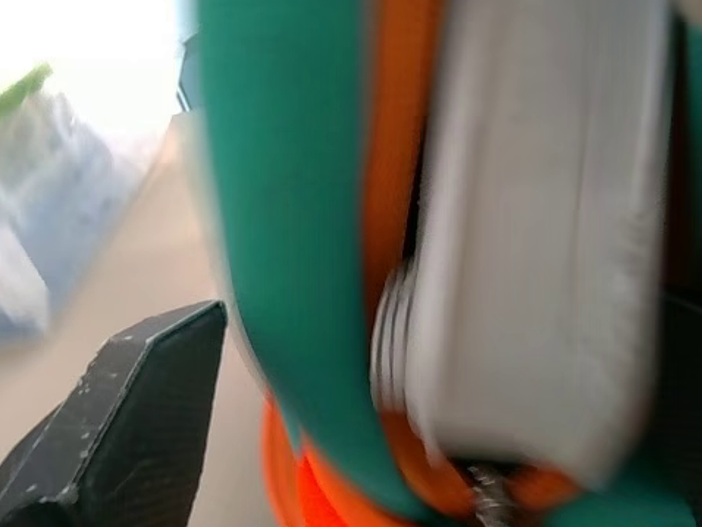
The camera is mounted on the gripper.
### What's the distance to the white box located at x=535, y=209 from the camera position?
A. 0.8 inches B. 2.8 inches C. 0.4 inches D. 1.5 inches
B. 2.8 inches

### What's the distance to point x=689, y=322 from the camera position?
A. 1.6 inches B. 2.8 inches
B. 2.8 inches

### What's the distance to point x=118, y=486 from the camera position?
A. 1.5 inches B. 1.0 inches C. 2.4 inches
C. 2.4 inches

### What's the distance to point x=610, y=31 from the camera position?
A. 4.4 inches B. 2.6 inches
B. 2.6 inches

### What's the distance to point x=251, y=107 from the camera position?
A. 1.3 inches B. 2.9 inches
B. 2.9 inches

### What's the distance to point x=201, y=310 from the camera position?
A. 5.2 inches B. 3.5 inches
B. 3.5 inches

